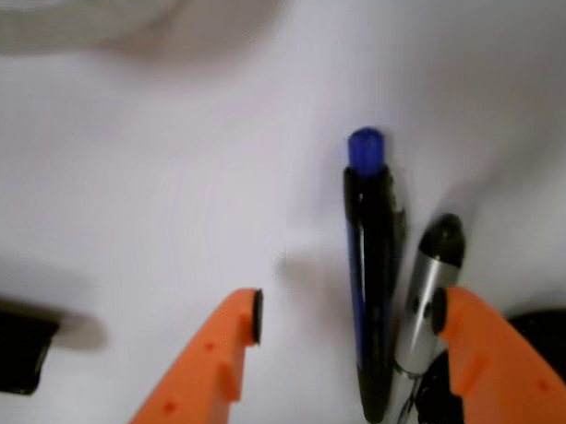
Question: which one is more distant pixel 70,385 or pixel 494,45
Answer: pixel 70,385

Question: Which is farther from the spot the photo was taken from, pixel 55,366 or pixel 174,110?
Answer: pixel 55,366

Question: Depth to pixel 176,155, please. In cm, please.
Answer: ~6.8 cm

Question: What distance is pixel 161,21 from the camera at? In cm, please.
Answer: ~5.4 cm

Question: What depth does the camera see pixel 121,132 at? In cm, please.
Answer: ~6.4 cm

